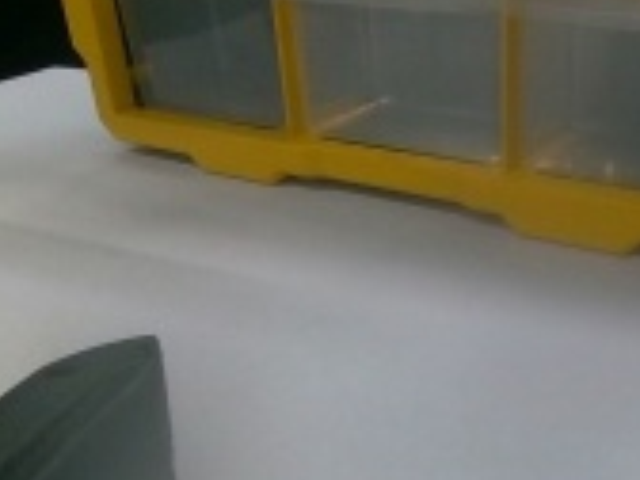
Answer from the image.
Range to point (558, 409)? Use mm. about 236mm
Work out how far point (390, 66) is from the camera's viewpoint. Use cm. about 38.1cm
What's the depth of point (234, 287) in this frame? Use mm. about 335mm
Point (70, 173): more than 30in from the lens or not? no
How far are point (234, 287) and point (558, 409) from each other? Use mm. about 145mm
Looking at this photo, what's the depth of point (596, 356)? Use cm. about 26.0cm
